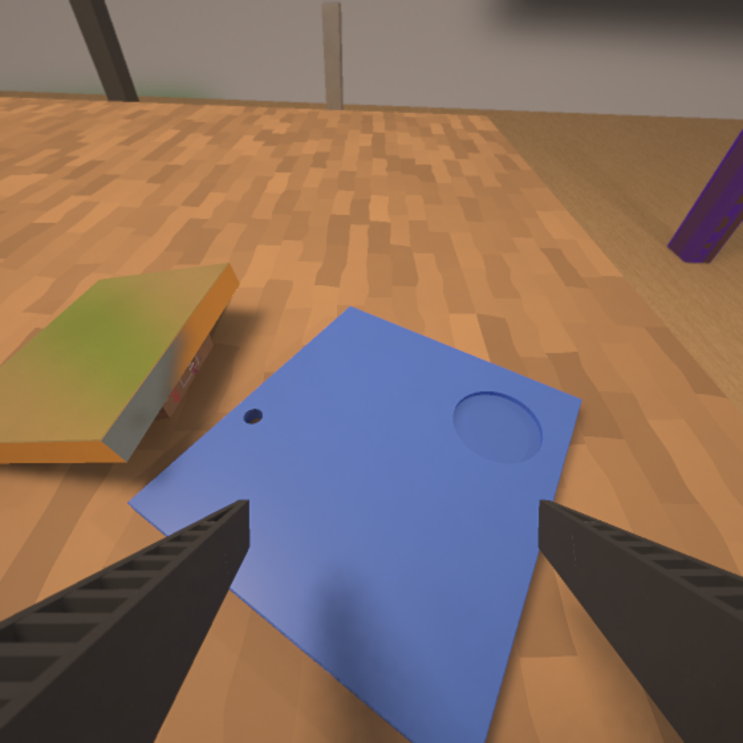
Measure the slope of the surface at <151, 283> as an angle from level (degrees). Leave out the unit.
12
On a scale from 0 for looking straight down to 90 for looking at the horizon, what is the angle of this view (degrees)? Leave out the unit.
44
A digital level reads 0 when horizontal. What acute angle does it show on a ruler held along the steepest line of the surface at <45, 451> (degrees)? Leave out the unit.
90
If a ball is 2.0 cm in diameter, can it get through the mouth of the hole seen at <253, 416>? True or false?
false
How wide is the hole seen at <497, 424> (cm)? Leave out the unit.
4.7
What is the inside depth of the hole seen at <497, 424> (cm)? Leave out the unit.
0.3
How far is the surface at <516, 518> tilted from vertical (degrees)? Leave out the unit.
90
